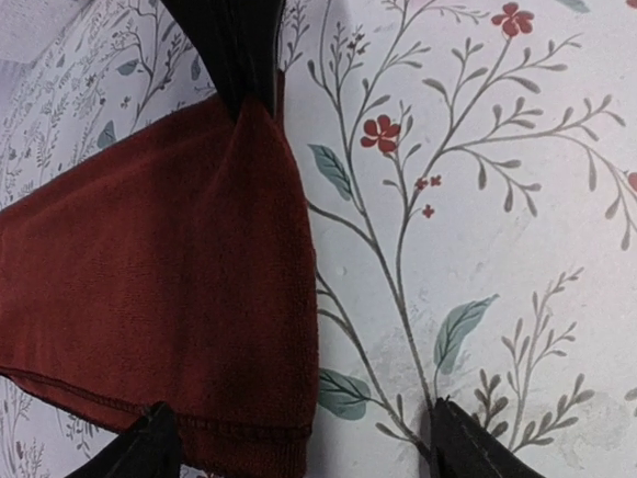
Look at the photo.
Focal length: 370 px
Relative to the camera, the spot at x=8, y=308 sits at a depth of 20.7 cm.
The spot at x=289, y=182 lies at roughly 12.5 cm from the camera.
The spot at x=355, y=296 and the spot at x=86, y=196 differ in depth, and the closer of them is the spot at x=355, y=296.
The z-distance from the camera to the spot at x=105, y=115 is 22.0 cm.
The distance of the spot at x=105, y=115 from the spot at x=86, y=196 is about 6.8 cm.
The distance between the lens and the spot at x=123, y=49 is 24.0 cm.
The picture puts the spot at x=416, y=399 at a depth of 10.2 cm.
